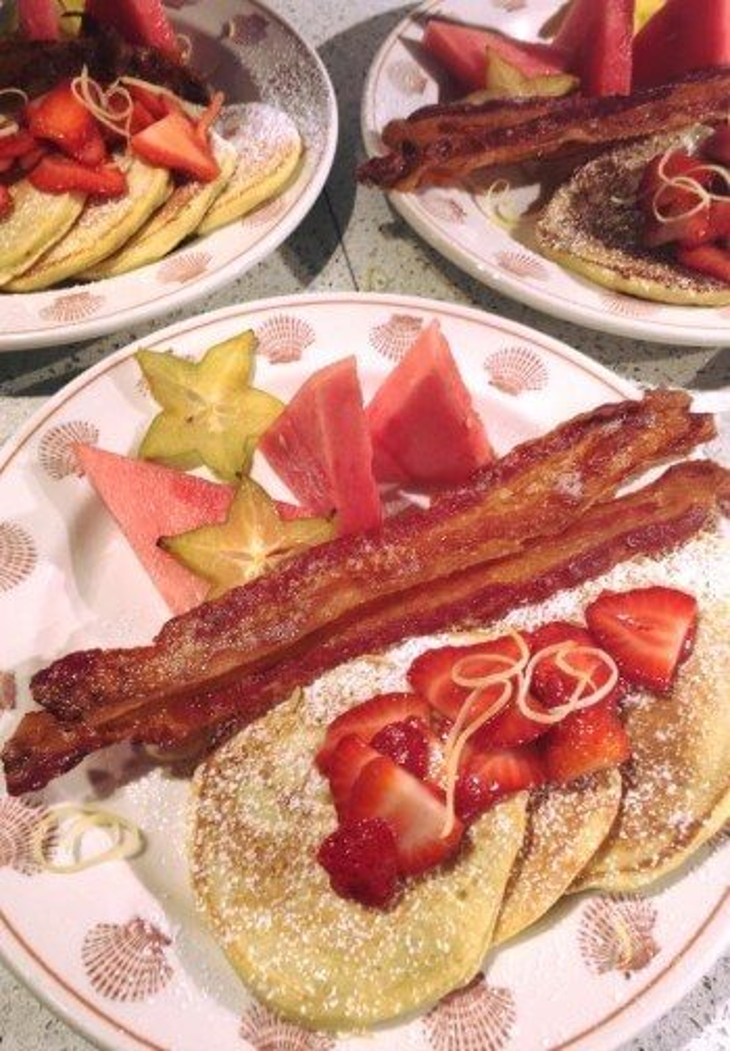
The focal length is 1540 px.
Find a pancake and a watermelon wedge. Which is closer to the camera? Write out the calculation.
Pancake: at (301, 903), depth ≈ 44.1 cm
Watermelon wedge: at (328, 449), depth ≈ 52.8 cm
Comparison: 44.1 < 52.8
Closer: pancake
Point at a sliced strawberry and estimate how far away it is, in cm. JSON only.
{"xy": [405, 814], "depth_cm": 43.5}
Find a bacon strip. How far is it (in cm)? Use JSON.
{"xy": [382, 559], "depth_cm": 49.9}
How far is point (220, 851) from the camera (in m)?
0.455
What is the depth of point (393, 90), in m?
0.673
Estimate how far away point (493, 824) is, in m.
0.447
